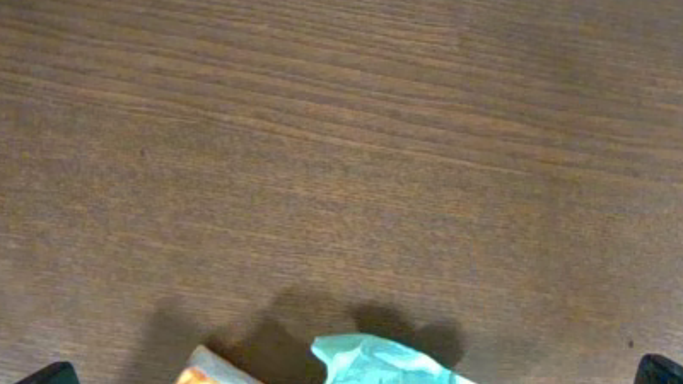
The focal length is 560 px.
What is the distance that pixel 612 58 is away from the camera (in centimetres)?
24.8

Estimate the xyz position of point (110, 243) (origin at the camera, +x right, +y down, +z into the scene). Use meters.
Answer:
(-0.101, 0.022, 0.245)

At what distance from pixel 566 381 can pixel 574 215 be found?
0.242ft

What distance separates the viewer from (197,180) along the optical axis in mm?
246

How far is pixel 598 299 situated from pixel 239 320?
159 mm

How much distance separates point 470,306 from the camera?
0.797ft

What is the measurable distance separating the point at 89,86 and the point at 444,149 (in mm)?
160

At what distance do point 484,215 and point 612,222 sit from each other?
5.8 cm

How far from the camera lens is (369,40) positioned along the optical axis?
24.9 cm

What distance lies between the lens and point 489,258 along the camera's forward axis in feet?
0.800

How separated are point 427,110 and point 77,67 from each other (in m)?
0.156

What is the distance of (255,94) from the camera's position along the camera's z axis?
0.813 feet

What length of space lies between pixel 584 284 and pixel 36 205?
244mm

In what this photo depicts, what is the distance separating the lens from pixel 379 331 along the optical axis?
24.3cm

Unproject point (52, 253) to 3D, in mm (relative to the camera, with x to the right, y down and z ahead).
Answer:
(-126, 27, 245)

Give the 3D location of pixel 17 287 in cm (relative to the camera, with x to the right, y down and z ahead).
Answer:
(-14.0, 4.2, 24.5)

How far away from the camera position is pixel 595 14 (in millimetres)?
249

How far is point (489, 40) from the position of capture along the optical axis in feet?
0.815
